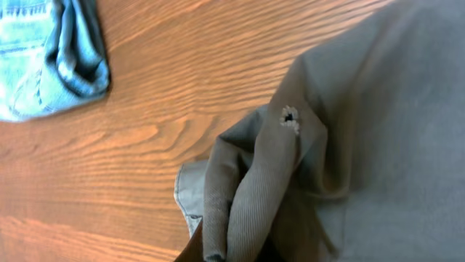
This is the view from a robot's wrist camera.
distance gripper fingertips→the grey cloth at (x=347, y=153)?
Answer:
7.8 centimetres
